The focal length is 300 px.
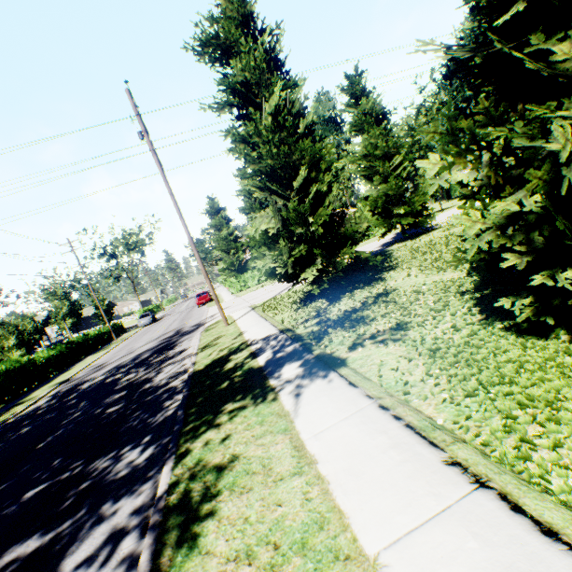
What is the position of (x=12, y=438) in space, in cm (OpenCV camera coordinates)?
(-938, 523, 1021)

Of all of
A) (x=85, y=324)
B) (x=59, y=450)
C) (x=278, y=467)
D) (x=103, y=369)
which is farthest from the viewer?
(x=85, y=324)

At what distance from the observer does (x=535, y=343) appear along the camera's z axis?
4189 millimetres

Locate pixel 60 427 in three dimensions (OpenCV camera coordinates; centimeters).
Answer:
(-705, 444, 929)

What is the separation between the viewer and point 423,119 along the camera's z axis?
55573 mm

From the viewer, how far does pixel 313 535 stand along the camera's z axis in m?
2.65

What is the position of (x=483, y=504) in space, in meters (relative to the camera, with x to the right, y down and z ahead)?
(1.60, 1.76, 2.37)

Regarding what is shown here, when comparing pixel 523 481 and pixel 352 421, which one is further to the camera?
pixel 352 421

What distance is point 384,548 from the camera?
233 centimetres

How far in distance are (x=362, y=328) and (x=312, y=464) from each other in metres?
4.56

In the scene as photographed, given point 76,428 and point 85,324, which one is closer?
point 76,428

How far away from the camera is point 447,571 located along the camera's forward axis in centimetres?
203

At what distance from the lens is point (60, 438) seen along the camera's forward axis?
8327mm

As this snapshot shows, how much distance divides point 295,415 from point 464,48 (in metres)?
5.51

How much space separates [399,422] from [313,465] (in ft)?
3.88

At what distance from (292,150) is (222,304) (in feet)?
63.0

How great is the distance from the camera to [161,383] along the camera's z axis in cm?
992

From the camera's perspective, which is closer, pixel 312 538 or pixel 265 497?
pixel 312 538

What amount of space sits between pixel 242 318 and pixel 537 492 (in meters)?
14.1

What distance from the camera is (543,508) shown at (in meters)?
2.18

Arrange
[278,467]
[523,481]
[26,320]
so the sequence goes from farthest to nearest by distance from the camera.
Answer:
[26,320]
[278,467]
[523,481]

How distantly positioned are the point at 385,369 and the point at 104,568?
181 inches

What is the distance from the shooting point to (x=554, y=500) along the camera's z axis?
2.24 meters
